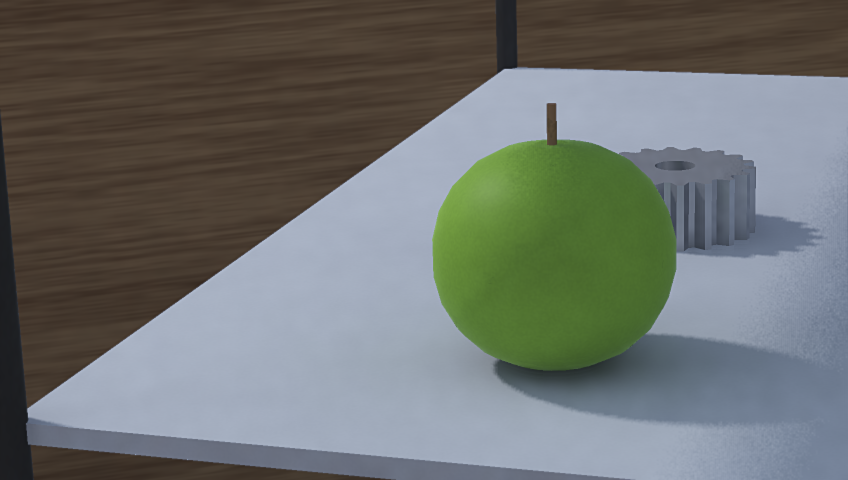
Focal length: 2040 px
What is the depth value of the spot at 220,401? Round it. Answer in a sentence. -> That's 20 inches.
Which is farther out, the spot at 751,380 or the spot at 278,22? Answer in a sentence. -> The spot at 278,22 sits farther back.
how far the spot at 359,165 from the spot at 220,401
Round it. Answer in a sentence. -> The distance is about 23 inches.
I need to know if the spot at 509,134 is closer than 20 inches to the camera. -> No.
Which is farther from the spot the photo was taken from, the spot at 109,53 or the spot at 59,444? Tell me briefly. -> Looks like the spot at 109,53.
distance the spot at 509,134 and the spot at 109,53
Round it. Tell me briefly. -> About 13 inches, straight-line.
